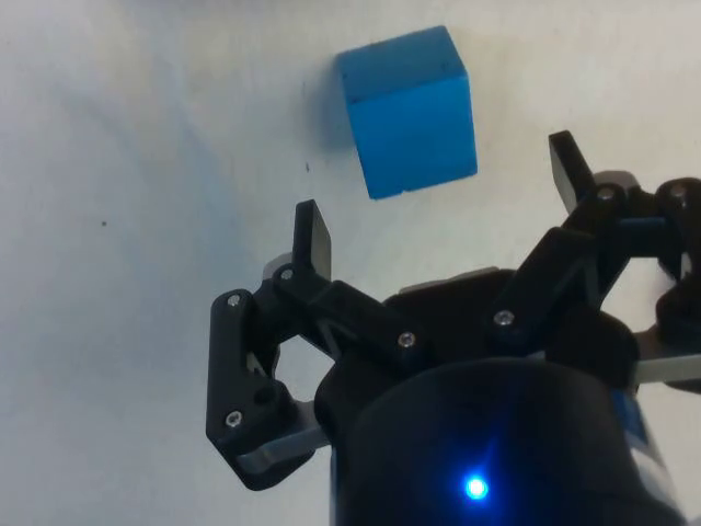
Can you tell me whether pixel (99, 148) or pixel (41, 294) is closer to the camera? pixel (99, 148)
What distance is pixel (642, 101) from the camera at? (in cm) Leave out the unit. 33.4
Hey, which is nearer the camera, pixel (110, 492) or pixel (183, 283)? pixel (183, 283)
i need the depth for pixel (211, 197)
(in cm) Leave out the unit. 34.9
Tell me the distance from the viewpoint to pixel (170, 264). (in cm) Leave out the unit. 37.5
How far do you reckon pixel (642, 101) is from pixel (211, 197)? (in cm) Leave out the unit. 22.3
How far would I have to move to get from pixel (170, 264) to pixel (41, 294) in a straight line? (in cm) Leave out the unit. 7.7
